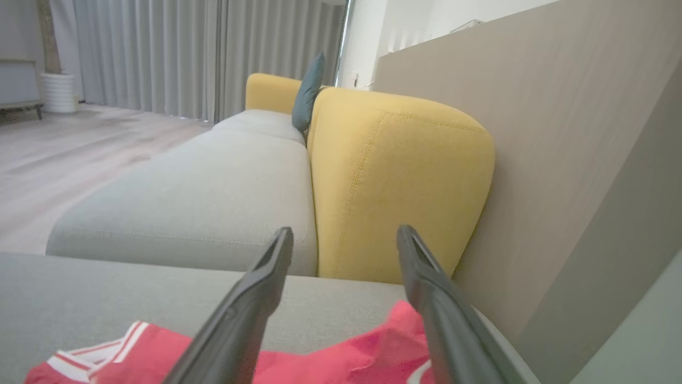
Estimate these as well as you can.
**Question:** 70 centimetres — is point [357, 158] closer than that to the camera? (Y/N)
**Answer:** Y

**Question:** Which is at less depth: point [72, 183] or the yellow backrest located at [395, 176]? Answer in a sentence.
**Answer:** Comparing point [72, 183] with the yellow backrest located at [395, 176], the nearer to the camera is the yellow backrest located at [395, 176].

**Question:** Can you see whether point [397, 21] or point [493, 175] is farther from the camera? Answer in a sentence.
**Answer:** Measured from the camera, the farther of point [397, 21] and point [493, 175] is point [397, 21].

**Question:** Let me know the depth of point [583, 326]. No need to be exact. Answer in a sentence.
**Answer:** The estimated depth of point [583, 326] from the camera is 47 centimetres.

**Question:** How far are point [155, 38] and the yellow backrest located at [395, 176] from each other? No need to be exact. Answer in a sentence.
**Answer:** As the crow flies, point [155, 38] to the yellow backrest located at [395, 176] is 383 centimetres.

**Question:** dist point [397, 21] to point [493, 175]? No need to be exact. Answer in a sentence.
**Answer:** In the real scene, point [397, 21] and point [493, 175] are separated by 139 centimetres, point to point.

